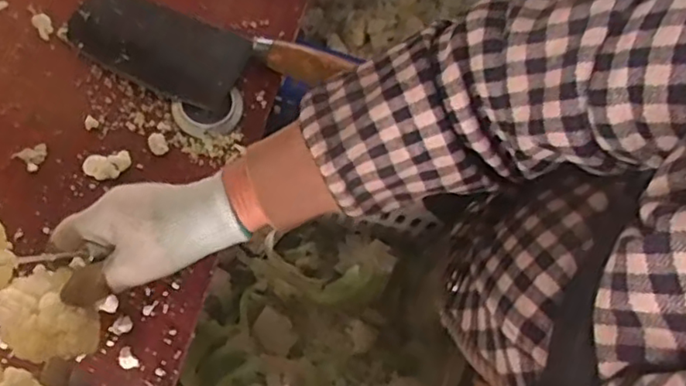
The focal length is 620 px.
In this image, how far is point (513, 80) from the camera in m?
0.343

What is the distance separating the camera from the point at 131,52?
1.826ft

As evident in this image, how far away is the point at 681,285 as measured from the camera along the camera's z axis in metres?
0.227

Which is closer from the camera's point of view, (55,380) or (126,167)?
(55,380)

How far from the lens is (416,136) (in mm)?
378

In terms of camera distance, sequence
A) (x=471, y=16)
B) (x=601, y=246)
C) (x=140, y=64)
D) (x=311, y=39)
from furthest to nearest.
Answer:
1. (x=311, y=39)
2. (x=140, y=64)
3. (x=471, y=16)
4. (x=601, y=246)

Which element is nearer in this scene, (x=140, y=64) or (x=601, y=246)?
(x=601, y=246)

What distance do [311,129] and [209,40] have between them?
9.55 inches

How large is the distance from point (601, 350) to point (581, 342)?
0.021 metres

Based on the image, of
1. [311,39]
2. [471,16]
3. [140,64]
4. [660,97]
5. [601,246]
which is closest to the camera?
[660,97]

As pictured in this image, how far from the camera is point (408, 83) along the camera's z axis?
0.373 metres

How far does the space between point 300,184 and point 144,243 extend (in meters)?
0.109

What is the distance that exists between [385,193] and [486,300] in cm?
9.7

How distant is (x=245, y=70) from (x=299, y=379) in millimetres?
302

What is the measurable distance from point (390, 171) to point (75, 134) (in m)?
0.301

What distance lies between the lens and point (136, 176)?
0.526 m

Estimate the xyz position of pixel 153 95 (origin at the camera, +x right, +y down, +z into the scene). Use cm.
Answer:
(-17.3, -8.9, 55.0)

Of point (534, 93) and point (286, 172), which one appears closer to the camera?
point (534, 93)

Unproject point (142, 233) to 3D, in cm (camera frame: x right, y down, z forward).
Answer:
(-13.2, 2.6, 39.2)

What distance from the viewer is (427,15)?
0.934m

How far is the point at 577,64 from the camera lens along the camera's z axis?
1.004 ft

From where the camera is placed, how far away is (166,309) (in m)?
0.486

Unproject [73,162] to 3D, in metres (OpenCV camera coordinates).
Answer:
(-0.236, -0.027, 0.517)
